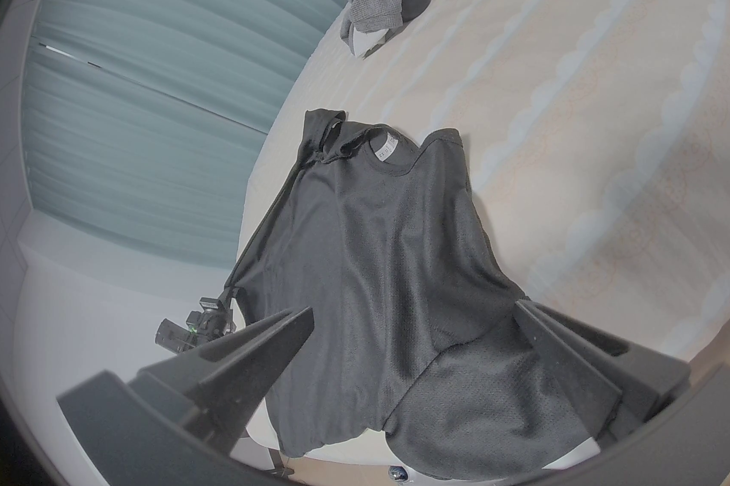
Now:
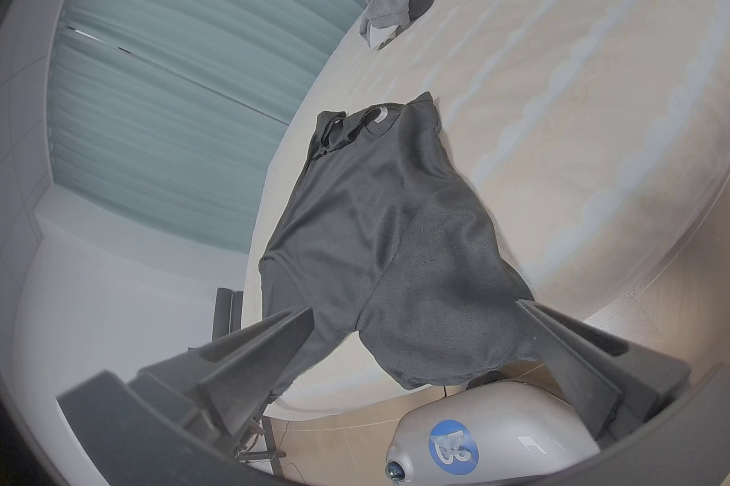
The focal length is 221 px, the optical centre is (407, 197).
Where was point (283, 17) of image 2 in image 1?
[256, 20]
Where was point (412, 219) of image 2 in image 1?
[448, 334]
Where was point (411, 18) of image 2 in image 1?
[404, 19]
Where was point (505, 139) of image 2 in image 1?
[578, 234]
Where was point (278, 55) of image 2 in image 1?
[253, 61]
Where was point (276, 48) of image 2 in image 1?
[250, 54]
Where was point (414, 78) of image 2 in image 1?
[420, 104]
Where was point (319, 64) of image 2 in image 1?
[297, 68]
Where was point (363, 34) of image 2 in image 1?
[345, 38]
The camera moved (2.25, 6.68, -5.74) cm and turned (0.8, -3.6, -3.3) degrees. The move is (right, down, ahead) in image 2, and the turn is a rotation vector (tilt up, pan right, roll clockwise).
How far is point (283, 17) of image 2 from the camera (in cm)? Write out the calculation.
Same point in image 1: (256, 20)
Lens distortion: too large to triangulate
Depth ≈ 104.7 cm
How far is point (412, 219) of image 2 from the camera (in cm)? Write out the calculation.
Same point in image 1: (448, 334)
Lens distortion: too large to triangulate
Depth ≈ 17.1 cm
